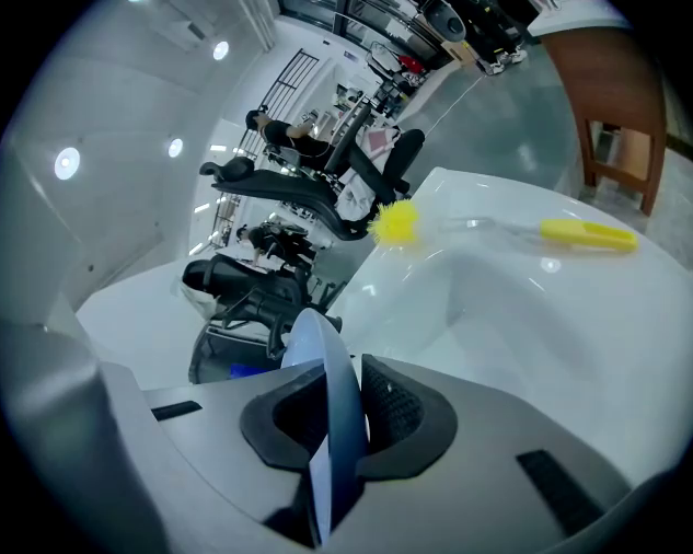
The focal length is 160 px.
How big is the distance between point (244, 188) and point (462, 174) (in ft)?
2.28

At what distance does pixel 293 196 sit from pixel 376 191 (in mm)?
320

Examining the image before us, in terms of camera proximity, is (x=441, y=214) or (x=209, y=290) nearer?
(x=441, y=214)

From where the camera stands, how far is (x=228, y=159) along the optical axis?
3.89 meters

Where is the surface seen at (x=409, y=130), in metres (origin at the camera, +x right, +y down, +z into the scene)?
(0.222, -0.523, 0.449)

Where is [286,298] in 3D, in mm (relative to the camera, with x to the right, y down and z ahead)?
(-424, 150, 1125)

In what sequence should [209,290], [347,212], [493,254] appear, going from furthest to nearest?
[209,290], [347,212], [493,254]

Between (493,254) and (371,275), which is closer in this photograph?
(493,254)

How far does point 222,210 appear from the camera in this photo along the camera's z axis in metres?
4.74

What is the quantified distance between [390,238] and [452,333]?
18.1cm

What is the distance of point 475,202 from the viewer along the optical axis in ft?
0.48

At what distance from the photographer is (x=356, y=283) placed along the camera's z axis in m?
0.32

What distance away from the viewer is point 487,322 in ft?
0.60

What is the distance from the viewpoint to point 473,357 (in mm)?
190

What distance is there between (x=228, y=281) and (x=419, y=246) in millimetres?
1071

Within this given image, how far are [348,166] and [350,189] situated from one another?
7.8 cm

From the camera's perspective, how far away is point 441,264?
177 mm

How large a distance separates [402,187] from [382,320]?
757mm

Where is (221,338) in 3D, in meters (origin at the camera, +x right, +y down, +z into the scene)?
(-1.040, 0.513, 1.151)

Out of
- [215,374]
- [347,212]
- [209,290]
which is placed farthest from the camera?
[215,374]

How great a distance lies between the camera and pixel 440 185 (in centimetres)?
20.2

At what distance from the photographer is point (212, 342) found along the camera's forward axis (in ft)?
3.55

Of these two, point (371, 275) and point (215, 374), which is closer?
point (371, 275)
